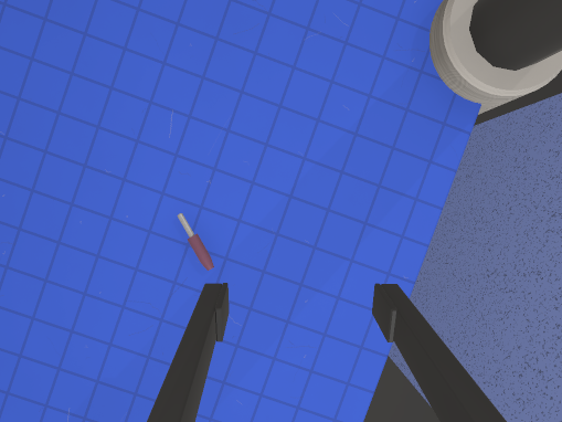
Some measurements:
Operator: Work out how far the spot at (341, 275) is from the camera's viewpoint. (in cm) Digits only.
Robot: 23.3
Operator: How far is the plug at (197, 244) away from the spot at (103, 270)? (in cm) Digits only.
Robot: 7.1
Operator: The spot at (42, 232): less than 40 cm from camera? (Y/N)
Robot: Y.
